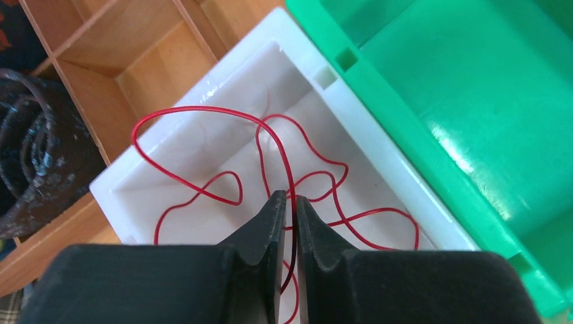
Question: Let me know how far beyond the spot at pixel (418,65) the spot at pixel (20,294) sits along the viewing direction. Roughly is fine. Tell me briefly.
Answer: 7 cm farther.

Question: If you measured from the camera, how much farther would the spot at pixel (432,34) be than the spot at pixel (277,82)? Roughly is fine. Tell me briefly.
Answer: My estimate is 3 cm.

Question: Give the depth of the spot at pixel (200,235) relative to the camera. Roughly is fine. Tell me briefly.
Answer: About 16 cm.

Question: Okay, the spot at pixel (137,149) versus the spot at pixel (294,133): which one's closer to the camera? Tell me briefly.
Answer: The spot at pixel (137,149), I think.

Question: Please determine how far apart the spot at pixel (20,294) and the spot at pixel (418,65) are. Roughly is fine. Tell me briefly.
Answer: Approximately 35 cm.

